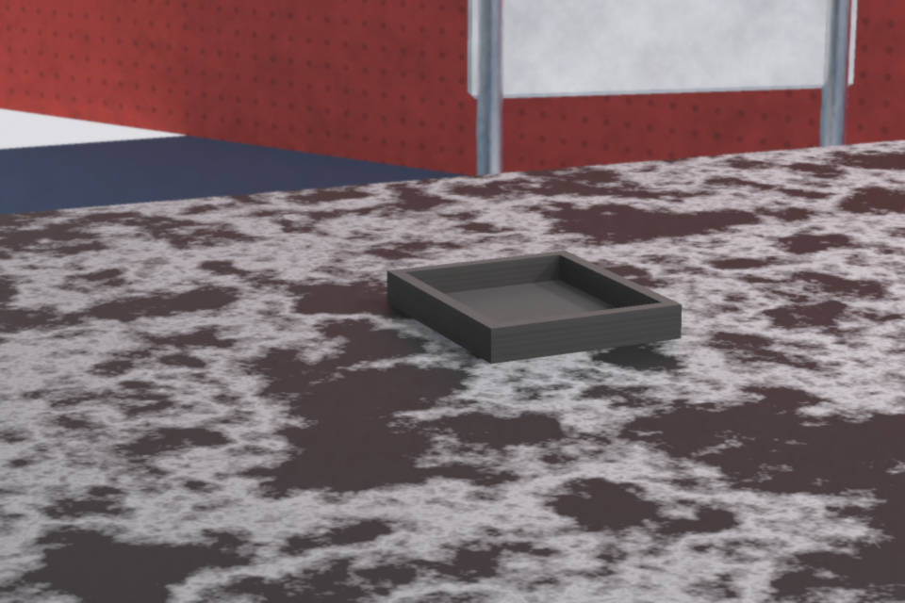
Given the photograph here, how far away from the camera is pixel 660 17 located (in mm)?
2442

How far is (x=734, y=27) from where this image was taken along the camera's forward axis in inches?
96.87

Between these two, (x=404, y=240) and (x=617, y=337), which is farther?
(x=404, y=240)

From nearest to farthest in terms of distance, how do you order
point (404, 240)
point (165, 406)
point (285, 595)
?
1. point (285, 595)
2. point (165, 406)
3. point (404, 240)

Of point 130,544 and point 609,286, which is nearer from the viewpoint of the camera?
point 130,544

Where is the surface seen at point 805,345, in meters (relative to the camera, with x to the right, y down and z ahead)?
(0.143, 0.018, 0.940)

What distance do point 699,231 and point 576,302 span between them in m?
0.161

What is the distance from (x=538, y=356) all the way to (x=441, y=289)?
0.095 metres

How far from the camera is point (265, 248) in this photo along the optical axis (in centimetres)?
109.6

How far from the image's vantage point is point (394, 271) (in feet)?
3.265

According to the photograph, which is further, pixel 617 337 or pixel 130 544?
pixel 617 337

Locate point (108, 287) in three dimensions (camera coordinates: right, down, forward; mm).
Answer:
(-152, -6, 1025)

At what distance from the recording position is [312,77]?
5243mm

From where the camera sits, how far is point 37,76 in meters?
5.723

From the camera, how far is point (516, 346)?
0.916 meters

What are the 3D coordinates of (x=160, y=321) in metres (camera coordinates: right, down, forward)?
(-0.122, 0.008, 0.971)

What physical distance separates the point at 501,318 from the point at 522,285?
0.057 m

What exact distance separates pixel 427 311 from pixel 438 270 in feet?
0.139

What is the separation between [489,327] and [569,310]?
77mm

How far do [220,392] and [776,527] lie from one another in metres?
0.238

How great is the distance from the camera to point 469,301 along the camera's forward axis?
3.258ft

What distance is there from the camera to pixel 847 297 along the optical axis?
1.013 meters

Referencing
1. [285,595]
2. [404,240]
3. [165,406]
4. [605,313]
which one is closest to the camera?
[285,595]
